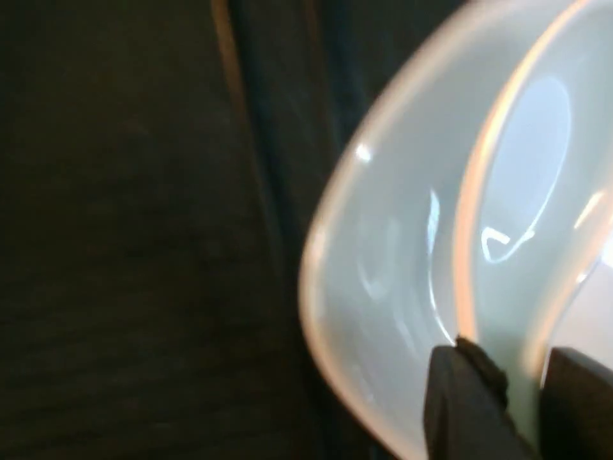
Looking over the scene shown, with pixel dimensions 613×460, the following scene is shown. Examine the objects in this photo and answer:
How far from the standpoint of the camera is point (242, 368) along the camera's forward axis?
19.7 centimetres

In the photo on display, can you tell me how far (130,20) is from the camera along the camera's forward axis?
0.659ft

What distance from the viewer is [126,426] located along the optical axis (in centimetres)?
20.0

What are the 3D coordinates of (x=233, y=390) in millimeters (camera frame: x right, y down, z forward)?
(-25, 55, 197)

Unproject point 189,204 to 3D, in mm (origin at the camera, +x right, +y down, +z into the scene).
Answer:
(-40, -9, 199)

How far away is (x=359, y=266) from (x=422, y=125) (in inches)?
1.93

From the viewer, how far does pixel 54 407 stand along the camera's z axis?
0.663 feet

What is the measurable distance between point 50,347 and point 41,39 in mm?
109

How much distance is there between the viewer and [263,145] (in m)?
0.20

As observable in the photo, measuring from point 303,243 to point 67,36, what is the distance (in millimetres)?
110

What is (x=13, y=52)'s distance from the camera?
8.09 inches

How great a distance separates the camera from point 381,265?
188 millimetres

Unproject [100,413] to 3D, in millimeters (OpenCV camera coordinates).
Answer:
(-72, 64, 201)

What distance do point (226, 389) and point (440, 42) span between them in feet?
0.44

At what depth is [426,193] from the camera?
0.19 m

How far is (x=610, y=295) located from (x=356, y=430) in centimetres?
9.1

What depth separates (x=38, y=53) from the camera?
204 mm
